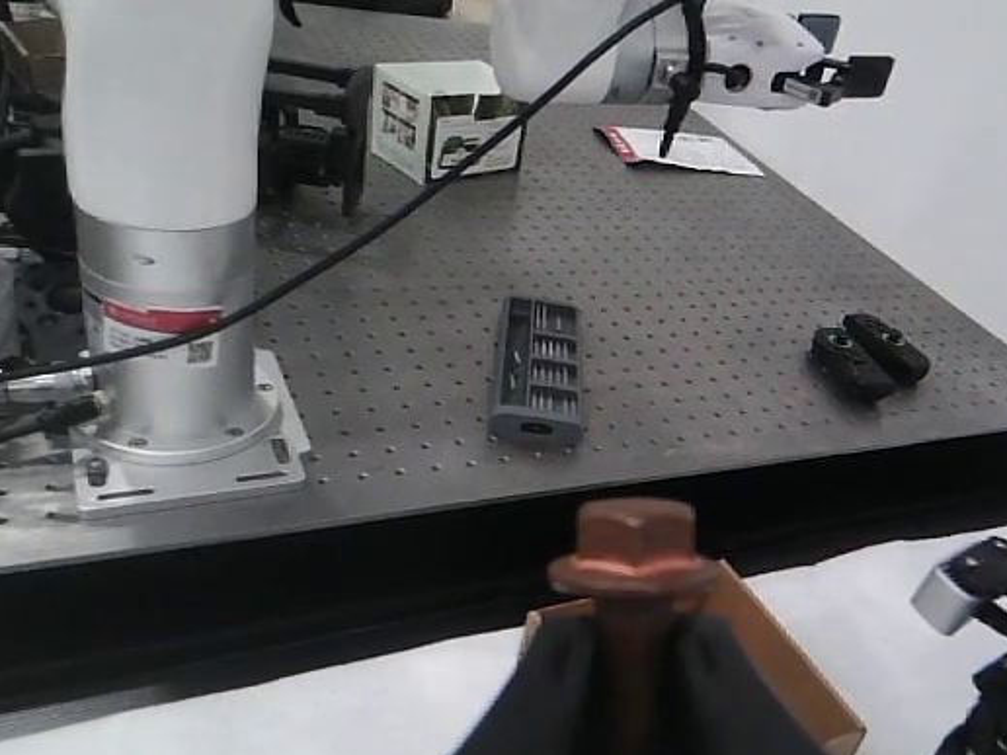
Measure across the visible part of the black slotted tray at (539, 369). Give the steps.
Actual span ≈ 6.4 cm
Edge pixels: (495, 369), (580, 379)
Span in pixels = √((580 − 495)² + (379 − 369)²) = 86 px
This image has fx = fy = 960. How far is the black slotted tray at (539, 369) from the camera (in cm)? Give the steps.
Distance from the camera = focal length × actual span ÷ span in pixels = 960 × 6.4 ÷ 86 = 71.4 cm
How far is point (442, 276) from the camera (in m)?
0.849
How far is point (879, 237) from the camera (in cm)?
112.3
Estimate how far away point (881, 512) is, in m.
0.819
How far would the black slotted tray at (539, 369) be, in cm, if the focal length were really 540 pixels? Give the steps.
Distance from the camera = focal length × actual span ÷ span in pixels = 540 × 6.4 ÷ 86 = 40.2 cm
